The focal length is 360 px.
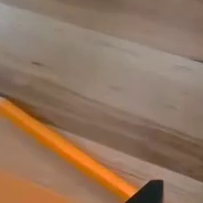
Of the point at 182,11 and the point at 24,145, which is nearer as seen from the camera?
the point at 182,11

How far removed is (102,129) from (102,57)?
29 millimetres

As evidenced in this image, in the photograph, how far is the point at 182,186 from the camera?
0.139 metres

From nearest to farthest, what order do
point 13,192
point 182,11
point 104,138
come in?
point 182,11 < point 104,138 < point 13,192

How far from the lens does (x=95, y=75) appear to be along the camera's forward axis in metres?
0.150

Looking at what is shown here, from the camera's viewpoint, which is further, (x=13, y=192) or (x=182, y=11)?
(x=13, y=192)

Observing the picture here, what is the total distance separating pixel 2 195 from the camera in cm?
17.9

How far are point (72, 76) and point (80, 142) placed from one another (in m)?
0.028

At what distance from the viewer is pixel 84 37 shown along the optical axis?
15.1cm

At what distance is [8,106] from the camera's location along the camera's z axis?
16.5cm

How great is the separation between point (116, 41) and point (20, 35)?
4.4 cm

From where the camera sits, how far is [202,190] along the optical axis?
0.135 meters

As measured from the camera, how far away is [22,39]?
0.164m

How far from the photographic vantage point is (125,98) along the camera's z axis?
0.146 meters

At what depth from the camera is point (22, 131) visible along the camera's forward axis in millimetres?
169

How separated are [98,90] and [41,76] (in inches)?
1.08

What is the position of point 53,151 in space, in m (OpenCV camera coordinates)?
(-0.020, 0.022, 0.163)

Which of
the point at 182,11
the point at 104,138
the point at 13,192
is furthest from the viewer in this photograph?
the point at 13,192

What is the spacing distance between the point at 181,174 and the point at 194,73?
41mm

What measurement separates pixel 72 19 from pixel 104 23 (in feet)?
0.047

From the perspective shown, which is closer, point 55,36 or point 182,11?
point 182,11

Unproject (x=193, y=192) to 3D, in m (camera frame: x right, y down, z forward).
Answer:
(0.037, 0.036, 0.137)

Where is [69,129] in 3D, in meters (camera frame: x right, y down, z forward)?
(-0.013, 0.012, 0.158)
